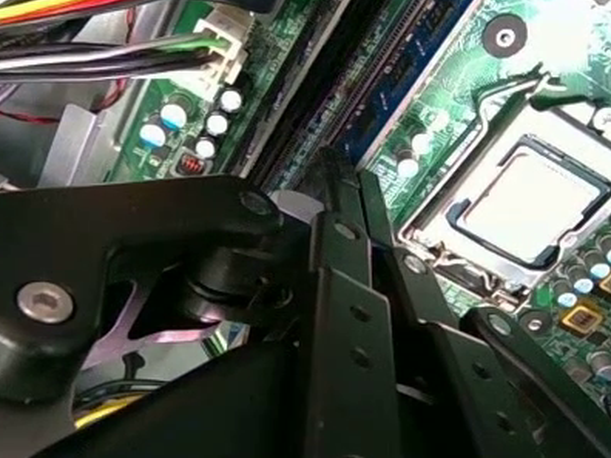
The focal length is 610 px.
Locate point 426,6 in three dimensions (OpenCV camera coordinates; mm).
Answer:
(32, -59, 162)

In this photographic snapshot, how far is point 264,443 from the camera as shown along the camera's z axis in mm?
74

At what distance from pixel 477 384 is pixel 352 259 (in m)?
0.03

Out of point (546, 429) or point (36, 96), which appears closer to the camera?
point (546, 429)

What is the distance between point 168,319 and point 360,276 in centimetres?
3.6

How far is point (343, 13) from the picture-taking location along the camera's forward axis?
0.16 m

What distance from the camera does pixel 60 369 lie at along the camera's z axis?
2.83 inches

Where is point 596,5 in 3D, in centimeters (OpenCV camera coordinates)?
(7.6, -5.9, 16.0)

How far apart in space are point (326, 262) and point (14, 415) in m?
0.06

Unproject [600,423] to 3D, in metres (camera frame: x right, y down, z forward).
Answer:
(0.051, 0.033, 0.105)

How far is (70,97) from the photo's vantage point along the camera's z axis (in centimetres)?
19.8

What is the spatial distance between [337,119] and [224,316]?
0.279ft

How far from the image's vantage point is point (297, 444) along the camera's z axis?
0.07 m

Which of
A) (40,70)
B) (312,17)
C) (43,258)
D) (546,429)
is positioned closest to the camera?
(43,258)

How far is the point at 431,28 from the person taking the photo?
16.6cm

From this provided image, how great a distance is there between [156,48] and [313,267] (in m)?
0.07

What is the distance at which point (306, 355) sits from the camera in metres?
0.08

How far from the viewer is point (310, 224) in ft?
0.42

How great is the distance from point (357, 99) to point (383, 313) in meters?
0.09

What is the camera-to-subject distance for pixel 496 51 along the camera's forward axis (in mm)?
169

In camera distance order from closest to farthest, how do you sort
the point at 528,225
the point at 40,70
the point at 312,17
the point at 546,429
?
the point at 546,429 → the point at 40,70 → the point at 312,17 → the point at 528,225

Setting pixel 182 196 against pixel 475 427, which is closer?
pixel 475 427
